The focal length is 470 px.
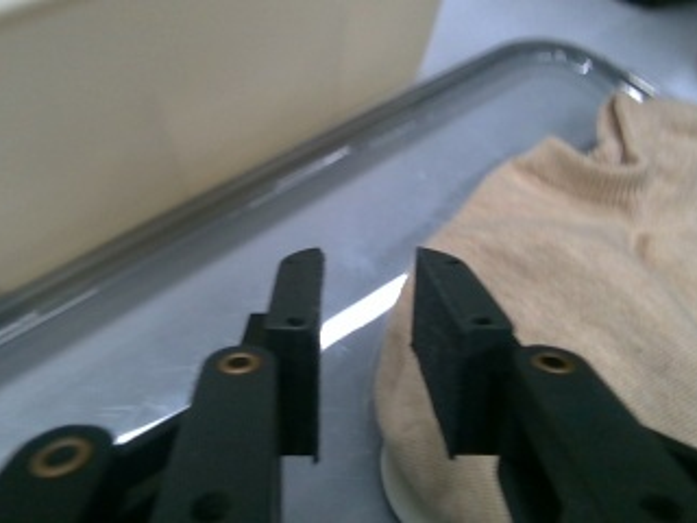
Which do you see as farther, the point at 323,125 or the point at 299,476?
the point at 323,125

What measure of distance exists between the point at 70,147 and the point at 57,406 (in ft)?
0.22

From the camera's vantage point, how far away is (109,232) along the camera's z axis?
0.436ft

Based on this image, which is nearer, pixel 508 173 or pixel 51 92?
pixel 51 92

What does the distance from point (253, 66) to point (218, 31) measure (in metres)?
0.02

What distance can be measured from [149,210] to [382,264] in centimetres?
7.1

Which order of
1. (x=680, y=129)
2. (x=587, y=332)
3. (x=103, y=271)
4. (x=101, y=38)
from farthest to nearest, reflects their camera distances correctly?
(x=680, y=129) > (x=103, y=271) > (x=587, y=332) > (x=101, y=38)

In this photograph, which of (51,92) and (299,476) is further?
(299,476)

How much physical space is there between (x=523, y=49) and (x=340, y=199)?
0.350 ft

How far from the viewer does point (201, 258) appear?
0.463 ft

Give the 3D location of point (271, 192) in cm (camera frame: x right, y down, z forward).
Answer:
(-2.5, -2.2, 15.4)

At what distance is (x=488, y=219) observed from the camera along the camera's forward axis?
0.13 metres

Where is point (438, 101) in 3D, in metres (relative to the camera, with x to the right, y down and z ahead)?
(0.034, -0.060, 0.179)

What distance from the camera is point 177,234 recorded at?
0.14 meters

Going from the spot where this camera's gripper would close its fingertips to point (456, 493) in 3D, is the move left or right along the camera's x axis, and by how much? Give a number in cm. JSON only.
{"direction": "right", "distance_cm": 1.9}

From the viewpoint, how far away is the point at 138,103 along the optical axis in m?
0.11

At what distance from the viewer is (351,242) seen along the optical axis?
0.15 metres

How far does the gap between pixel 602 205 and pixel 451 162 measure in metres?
0.05

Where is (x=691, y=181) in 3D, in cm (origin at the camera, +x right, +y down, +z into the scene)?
(10.4, -2.4, 14.9)

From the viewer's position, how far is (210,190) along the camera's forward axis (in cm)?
14.7

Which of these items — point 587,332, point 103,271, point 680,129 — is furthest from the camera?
point 680,129

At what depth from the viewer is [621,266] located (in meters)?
0.12

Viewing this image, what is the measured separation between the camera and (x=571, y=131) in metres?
0.18

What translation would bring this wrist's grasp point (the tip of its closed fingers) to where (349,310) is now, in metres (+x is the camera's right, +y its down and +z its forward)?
(-0.003, 0.007, 0.023)

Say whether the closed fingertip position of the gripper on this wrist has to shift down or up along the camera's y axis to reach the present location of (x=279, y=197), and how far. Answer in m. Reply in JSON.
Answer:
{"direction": "up", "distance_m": 0.029}

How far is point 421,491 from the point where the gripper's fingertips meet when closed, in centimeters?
4.5

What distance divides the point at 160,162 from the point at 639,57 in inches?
7.73
